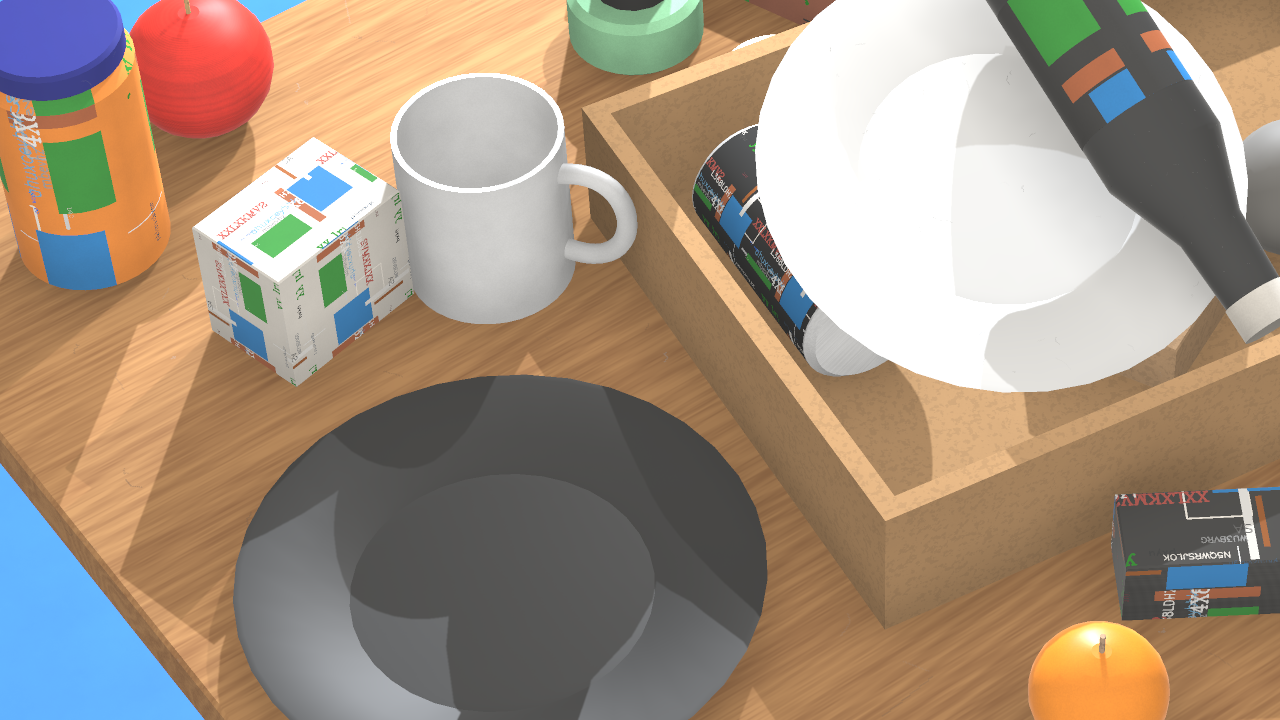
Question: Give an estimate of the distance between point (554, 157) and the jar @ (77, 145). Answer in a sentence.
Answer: As the crow flies, point (554, 157) to the jar @ (77, 145) is 0.7 feet.

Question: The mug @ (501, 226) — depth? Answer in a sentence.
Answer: Relative to the camera, the mug @ (501, 226) sits at a depth of 5.5 feet.

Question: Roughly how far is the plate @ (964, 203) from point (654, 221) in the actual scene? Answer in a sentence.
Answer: The actual distance between the plate @ (964, 203) and point (654, 221) is close to 0.5 feet.

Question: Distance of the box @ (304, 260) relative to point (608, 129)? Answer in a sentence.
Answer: The real-world distance between point (608, 129) and the box @ (304, 260) is approximately 0.5 feet.

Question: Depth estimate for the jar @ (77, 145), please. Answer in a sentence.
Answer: From the viewpoint of this photo, the jar @ (77, 145) is 5.5 feet away.

